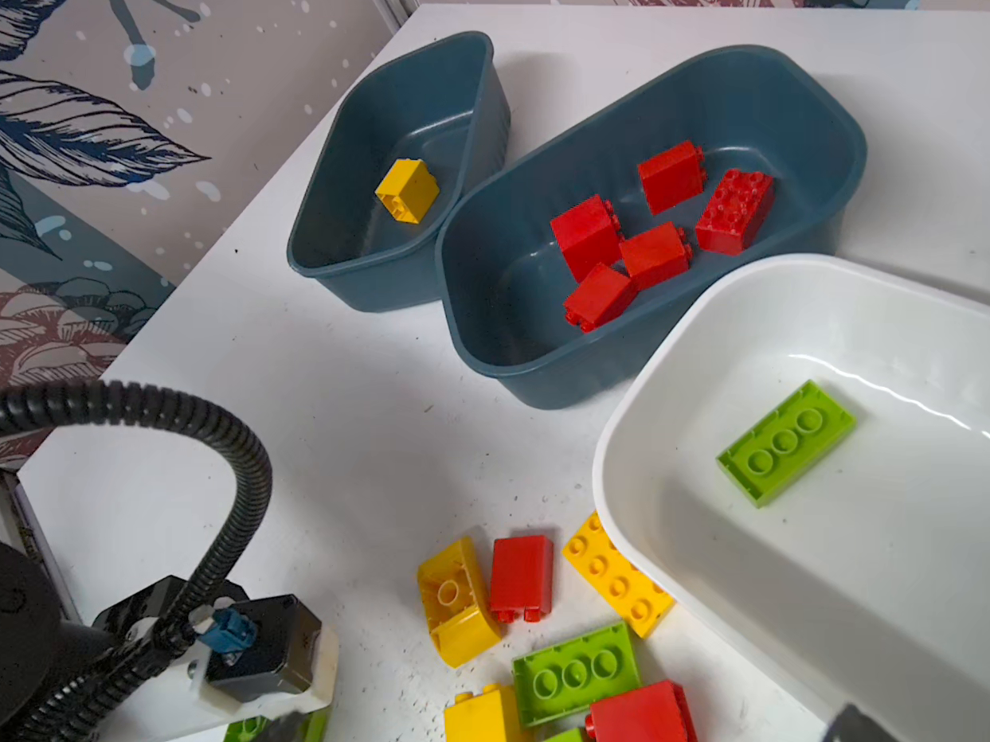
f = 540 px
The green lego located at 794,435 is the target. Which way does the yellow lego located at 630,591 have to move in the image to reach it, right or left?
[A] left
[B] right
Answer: [B] right
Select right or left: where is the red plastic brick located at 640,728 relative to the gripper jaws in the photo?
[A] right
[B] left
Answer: [A] right
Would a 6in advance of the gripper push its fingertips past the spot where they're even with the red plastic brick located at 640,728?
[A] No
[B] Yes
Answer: [B] Yes
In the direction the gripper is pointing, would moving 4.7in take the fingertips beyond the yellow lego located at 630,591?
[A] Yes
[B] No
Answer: [B] No
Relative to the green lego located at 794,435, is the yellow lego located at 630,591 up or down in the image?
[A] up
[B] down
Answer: [B] down
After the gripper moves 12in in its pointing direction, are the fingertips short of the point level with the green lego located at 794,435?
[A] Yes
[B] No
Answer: [B] No
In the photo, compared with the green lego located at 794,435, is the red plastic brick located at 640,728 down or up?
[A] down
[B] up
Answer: [A] down
